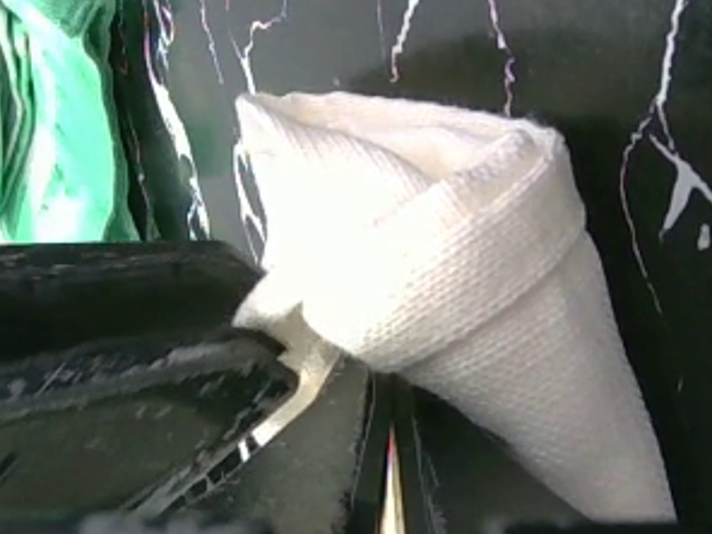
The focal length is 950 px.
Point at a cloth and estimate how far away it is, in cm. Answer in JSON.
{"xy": [426, 244], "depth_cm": 9.7}
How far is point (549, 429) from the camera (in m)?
0.10
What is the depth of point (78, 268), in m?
0.13
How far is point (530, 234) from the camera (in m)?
0.10
